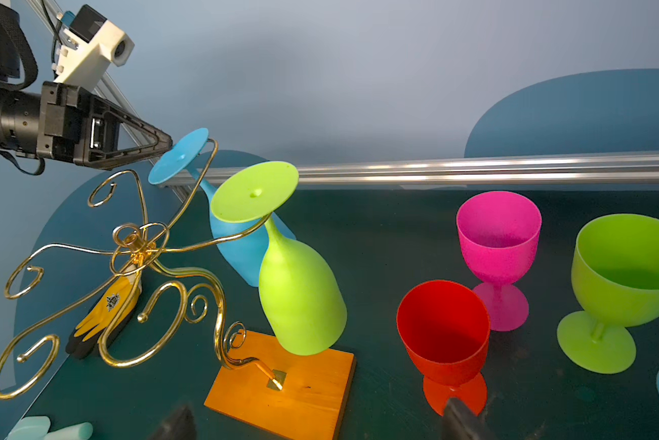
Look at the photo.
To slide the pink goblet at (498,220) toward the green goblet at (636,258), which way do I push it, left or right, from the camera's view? right
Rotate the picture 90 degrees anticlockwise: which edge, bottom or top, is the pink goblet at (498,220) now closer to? top
